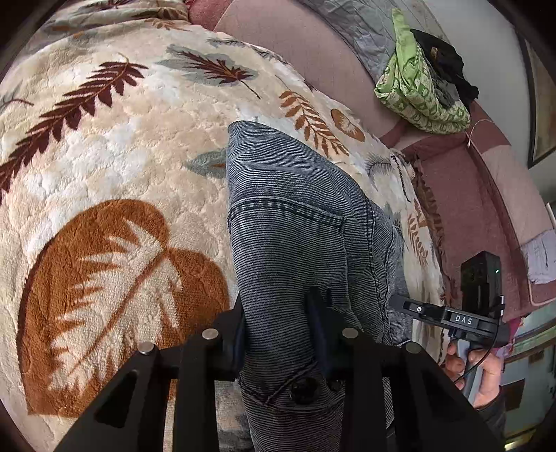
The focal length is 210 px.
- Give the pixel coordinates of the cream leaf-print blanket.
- (115, 146)
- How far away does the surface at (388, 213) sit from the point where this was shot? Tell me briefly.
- The surface at (388, 213) lies at roughly 36.1cm from the camera.
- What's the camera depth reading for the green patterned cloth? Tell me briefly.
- The green patterned cloth lies at roughly 35.2cm from the camera.
